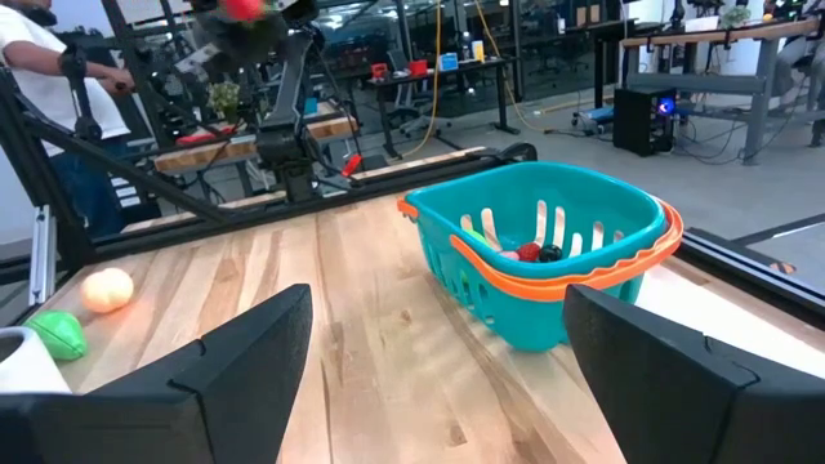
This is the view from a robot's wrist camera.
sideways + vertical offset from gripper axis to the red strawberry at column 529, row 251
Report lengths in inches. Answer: Right: 4.3 in / down: 4.5 in.
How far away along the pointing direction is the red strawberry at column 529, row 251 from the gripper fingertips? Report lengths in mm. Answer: 293 mm.
